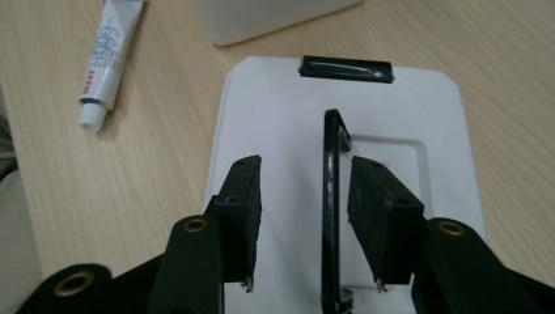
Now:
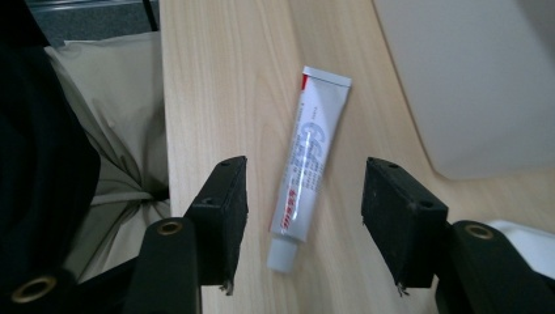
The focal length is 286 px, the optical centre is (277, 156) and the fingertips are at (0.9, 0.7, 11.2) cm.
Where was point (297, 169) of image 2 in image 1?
[95, 57]
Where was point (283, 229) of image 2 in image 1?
[84, 95]
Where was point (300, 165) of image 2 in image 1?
[98, 54]
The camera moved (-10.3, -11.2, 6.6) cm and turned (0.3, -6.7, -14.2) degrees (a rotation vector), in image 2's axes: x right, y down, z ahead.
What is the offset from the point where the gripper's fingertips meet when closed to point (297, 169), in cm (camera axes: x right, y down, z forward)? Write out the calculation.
Match in image 1: (95, 57)
Lens distortion: small
Corrected for the turn = (95, 57) rotated by (-0.3, 6.7, 14.2) degrees = (166, 29)
Parallax in y = 29 - 169 = -140 px
Pixels from centre = 29 - 156 = -127 px
Depth = (focal length · move down - pixels from centre · move ahead) / parallax = (286 · (-11.2) - (-127) · 6.6) / (-140) = (-3203.2 - (-838.2)) / (-140) = -2365 / (-140) = 16.9 cm
Right of the camera = (x - centre x) · depth / focal length = (297 - 277) · 16.9 / 286 = 1.2 cm
Down from the camera = (y - centre y) · depth / focal length = (169 - 156) · 16.9 / 286 = 0.8 cm
Offset = (right, down, depth) - fingertips = (1.2, 0.8, 16.9) - (0.9, 0.7, 11.2) = (0.3, 0.1, 5.7) cm
Would closing now pinch that exact spot? no
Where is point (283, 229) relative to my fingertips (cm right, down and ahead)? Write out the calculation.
Match in image 1: (84, 95)
Lens distortion: small
Corrected for the turn = (84, 95) rotated by (-0.3, 6.7, 14.2) degrees = (148, 62)
Parallax in y = 62 - 229 = -167 px
Pixels from centre = 62 - 156 = -94 px
Depth = (focal length · move down - pixels from centre · move ahead) / parallax = (286 · (-11.2) - (-94) · 6.6) / (-167) = (-3203.2 - (-620.4)) / (-167) = -2582.8 / (-167) = 15.5 cm
Right of the camera = (x - centre x) · depth / focal length = (283 - 277) · 15.5 / 286 = 0.3 cm
Down from the camera = (y - centre y) · depth / focal length = (229 - 156) · 15.5 / 286 = 4.0 cm
Offset = (right, down, depth) - fingertips = (0.3, 4.0, 15.5) - (0.9, 0.7, 11.2) = (-0.6, 3.3, 4.3) cm
Would closing now pinch that exact spot? no
